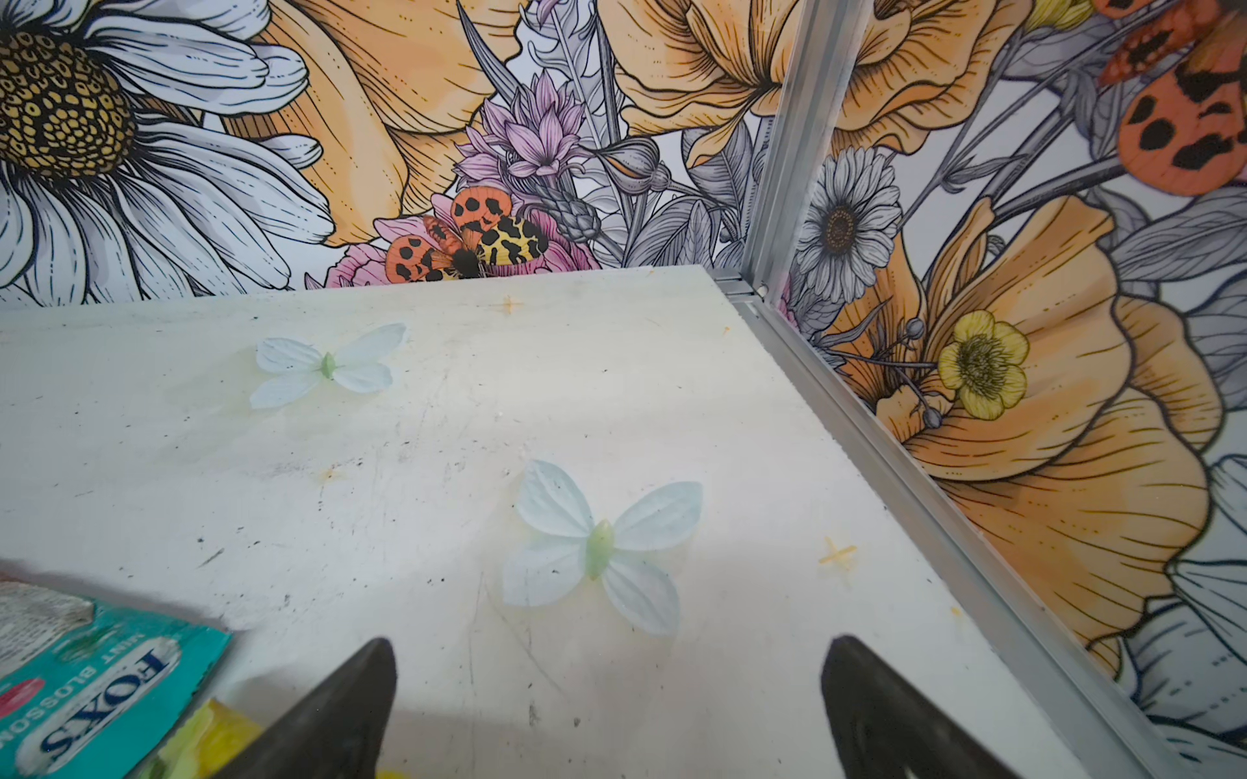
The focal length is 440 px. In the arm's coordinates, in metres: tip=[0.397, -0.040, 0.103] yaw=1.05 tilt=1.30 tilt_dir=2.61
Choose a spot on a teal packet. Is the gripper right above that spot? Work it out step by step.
Teal packet: at (106, 669)
Spot straight below the gripper: (607, 763)
Error right in the picture ≈ -0.183 m
Error up in the picture ≈ 0.020 m
Picture right, in the arm's axes = (cos(yaw), sin(yaw)) = (cos(1.05), sin(1.05)) = (0.498, 0.867)
Picture up, in the arm's axes = (-sin(yaw), cos(yaw)) = (-0.867, 0.498)
Move = error right × picture right + error up × picture up = -0.183 × (0.498, 0.867) + 0.020 × (-0.867, 0.498) = (-0.108, -0.149) m
Target = tip + move = (0.397, -0.040) + (-0.108, -0.149) = (0.289, -0.189) m
Length of the move = √((-0.108)² + (-0.149)²) = 0.184 m
Lined up (within 0.02 m)? 0.184 ≥ 0.02, so no
